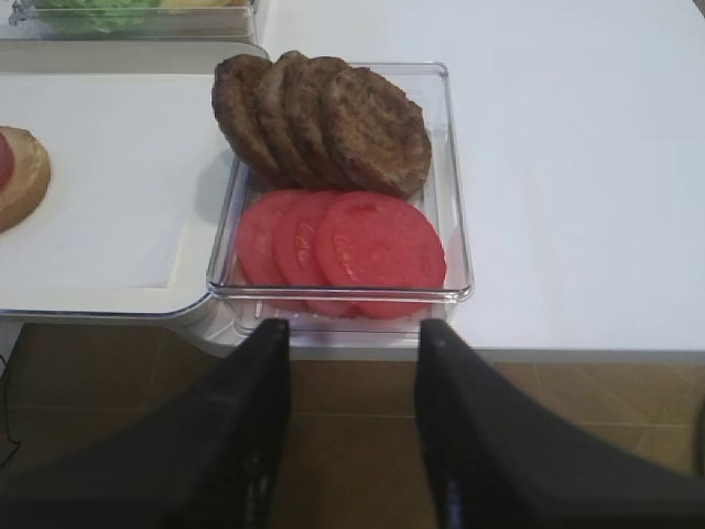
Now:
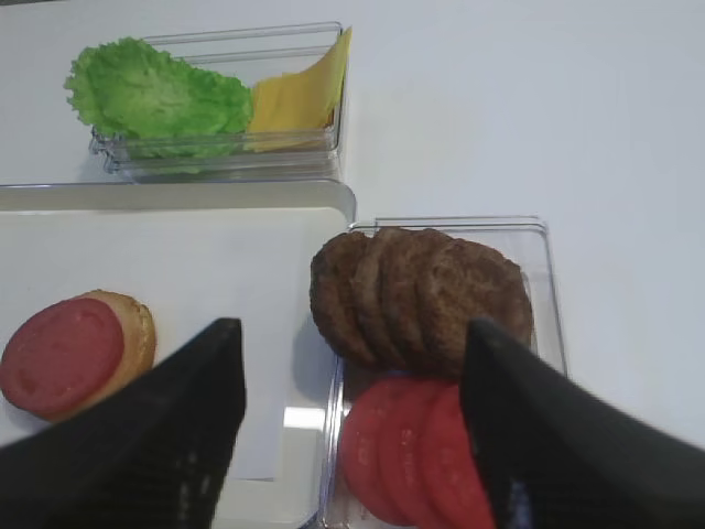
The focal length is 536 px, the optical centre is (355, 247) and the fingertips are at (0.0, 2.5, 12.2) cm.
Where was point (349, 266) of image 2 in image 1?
[255, 78]
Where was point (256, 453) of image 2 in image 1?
[150, 265]
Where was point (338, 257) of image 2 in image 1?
[244, 66]
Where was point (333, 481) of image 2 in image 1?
[226, 263]
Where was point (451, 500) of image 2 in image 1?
[341, 273]
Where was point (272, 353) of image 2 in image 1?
[174, 187]
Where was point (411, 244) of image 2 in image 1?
[316, 59]
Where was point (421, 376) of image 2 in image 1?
[320, 187]
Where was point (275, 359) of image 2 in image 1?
[177, 192]
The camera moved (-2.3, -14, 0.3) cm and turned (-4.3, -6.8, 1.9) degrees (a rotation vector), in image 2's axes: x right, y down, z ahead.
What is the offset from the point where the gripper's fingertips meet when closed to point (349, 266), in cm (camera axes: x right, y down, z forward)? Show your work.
Same point in image 1: (255, 78)
Lens distortion: small
Corrected for the turn = (255, 78) rotated by (4.3, 6.8, -1.9) degrees = (312, 38)
Parallax in y = 38 - 266 = -228 px
Pixels from centre = 38 - 247 = -209 px
Depth = (focal length × move down - pixels from centre × move ahead) / parallax = (536 × (-14) - (-209) × 0.3) / (-228) = (-7504 - (-62.7)) / (-228) = -7441.3 / (-228) = 32.6 cm
Right of the camera = (x - centre x) × depth / focal length = (349 - 355) × 32.6 / 536 = -0.4 cm
Down from the camera = (y - centre y) × depth / focal length = (266 - 247) × 32.6 / 536 = 1.2 cm
Offset = (right, down, depth) - fingertips = (-0.4, 1.2, 32.6) - (0.0, 2.5, 12.2) = (-0.4, -1.3, 20.4) cm
Would the fingertips close on that exact spot? no
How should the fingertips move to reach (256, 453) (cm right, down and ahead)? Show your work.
Same point in image 1: (150, 265)
Lens distortion: small
Corrected for the turn = (150, 265) rotated by (4.3, 6.8, -1.9) degrees = (220, 230)
Parallax in y = 230 - 453 = -223 px
Pixels from centre = 230 - 247 = -17 px
Depth = (focal length × move down - pixels from centre × move ahead) / parallax = (536 × (-14) - (-17) × 0.3) / (-223) = (-7504 - (-5.1)) / (-223) = -7498.9 / (-223) = 33.6 cm
Right of the camera = (x - centre x) × depth / focal length = (256 - 355) × 33.6 / 536 = -6.2 cm
Down from the camera = (y - centre y) × depth / focal length = (453 - 247) × 33.6 / 536 = 12.9 cm
Offset = (right, down, depth) - fingertips = (-6.2, 12.9, 33.6) - (0.0, 2.5, 12.2) = (-6.2, 10.4, 21.4) cm
Would the fingertips close on that exact spot? no
